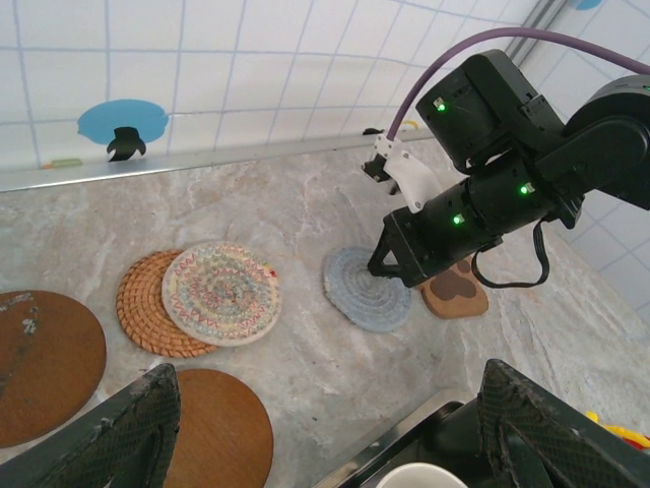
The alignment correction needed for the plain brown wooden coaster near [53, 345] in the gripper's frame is 7.7 inches left and 4.7 inches down.
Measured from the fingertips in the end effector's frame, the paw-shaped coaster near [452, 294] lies 5.8 inches right, 7.5 inches down and 12.5 inches forward.
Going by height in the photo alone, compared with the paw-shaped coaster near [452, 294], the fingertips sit lower.
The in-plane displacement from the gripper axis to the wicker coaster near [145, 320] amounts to 5.8 inches left and 5.1 inches down.
